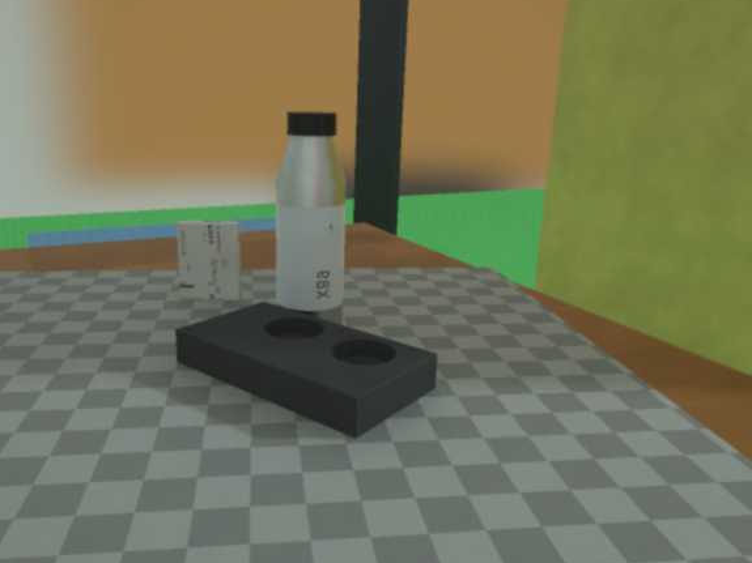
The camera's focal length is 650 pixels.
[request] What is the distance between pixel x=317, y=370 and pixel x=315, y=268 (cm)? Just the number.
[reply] 10
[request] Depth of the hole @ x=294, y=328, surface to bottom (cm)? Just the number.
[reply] 1
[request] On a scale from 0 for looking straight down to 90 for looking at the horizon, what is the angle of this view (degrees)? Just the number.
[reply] 74
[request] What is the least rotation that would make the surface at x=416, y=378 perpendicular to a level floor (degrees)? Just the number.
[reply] 0
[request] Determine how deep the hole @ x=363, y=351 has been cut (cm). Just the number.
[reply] 1
